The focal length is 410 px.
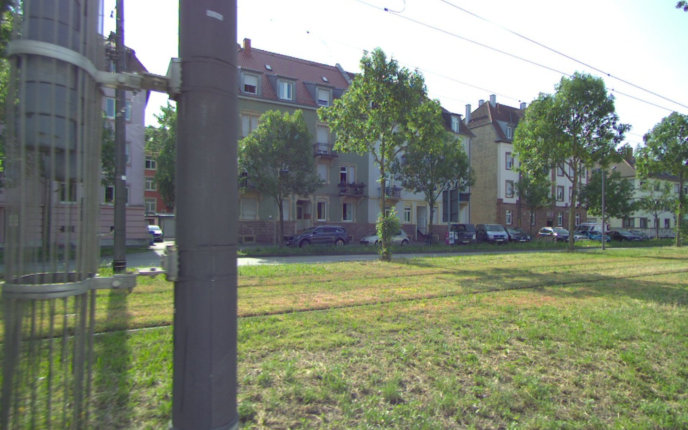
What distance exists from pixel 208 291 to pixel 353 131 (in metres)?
10.7

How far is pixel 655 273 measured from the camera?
1098 cm

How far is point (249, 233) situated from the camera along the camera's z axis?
35.0m

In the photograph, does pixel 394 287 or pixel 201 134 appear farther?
pixel 394 287

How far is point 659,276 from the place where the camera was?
10.2m

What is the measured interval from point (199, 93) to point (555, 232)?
4370 centimetres

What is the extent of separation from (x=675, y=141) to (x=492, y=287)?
28367 millimetres

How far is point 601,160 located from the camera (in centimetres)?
2321

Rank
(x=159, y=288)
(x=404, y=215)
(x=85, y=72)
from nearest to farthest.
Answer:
(x=85, y=72), (x=159, y=288), (x=404, y=215)

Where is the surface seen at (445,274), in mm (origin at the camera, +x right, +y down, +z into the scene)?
(2604, 1485, 10536)

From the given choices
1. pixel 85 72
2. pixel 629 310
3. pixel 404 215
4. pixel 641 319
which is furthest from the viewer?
pixel 404 215

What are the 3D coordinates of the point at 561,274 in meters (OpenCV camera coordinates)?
(5.72, 1.50, 10.75)

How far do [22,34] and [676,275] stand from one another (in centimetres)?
1344

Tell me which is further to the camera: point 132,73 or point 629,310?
point 629,310

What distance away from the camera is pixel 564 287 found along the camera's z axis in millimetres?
8417

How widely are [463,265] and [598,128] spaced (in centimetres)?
1593

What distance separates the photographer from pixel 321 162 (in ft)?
128

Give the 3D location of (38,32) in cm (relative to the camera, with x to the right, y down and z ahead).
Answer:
(-119, -68, 159)

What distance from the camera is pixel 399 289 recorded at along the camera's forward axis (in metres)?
8.23

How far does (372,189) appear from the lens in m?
41.5

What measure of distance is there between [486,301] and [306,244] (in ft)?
63.6

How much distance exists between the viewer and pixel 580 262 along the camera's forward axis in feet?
46.4
